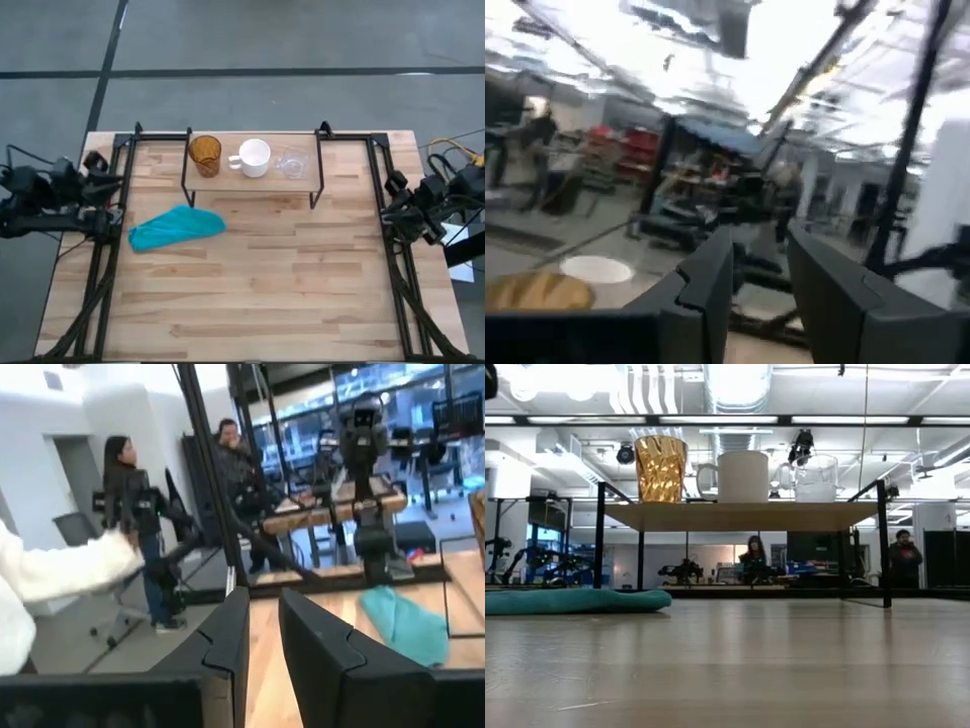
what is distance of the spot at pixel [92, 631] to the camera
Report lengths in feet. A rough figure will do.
10
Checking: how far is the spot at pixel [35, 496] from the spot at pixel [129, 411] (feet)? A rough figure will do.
6
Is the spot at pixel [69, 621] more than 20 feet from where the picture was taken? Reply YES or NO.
NO
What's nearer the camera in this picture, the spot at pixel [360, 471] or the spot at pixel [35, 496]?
spot at pixel [360, 471]
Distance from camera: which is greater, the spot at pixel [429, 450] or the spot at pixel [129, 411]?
spot at pixel [129, 411]
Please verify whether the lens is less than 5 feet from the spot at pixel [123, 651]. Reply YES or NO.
NO
